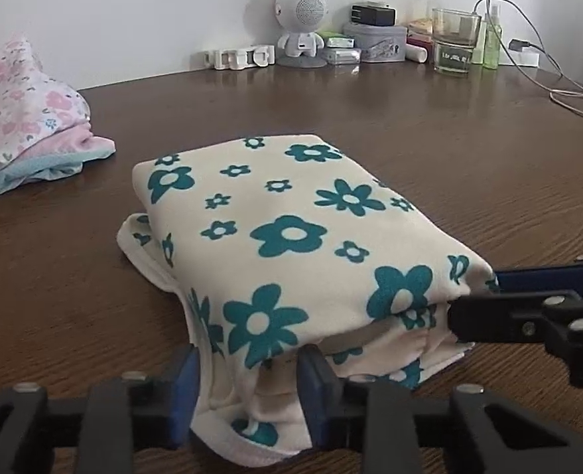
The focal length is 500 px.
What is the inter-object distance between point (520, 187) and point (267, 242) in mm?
296

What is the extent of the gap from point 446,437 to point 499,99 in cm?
67.6

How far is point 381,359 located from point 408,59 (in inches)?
31.27

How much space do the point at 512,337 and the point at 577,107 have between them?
671 millimetres

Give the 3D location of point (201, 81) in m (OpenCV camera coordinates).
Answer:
(-0.123, -0.218, 0.659)

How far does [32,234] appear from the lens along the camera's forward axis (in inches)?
11.94

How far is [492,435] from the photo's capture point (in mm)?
75

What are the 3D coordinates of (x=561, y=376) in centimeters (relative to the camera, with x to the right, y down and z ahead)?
(13.5, 6.8, 21.2)

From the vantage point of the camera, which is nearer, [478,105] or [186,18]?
[478,105]

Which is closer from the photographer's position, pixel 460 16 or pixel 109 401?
pixel 109 401

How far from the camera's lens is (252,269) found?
0.177m

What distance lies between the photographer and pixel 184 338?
0.228 m

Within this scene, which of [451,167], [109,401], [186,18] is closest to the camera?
[109,401]

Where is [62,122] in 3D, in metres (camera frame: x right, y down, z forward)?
(-0.195, -0.099, 0.384)

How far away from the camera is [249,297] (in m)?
0.165

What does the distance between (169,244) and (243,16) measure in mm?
637

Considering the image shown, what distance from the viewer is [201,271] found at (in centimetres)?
18.7

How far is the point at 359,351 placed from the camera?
0.175 metres

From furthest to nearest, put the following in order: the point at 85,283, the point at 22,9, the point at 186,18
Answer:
the point at 186,18 → the point at 22,9 → the point at 85,283

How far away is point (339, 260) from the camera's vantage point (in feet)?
0.587

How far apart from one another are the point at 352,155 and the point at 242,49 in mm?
382

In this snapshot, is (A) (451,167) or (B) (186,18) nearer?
(A) (451,167)

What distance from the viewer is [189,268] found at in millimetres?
193
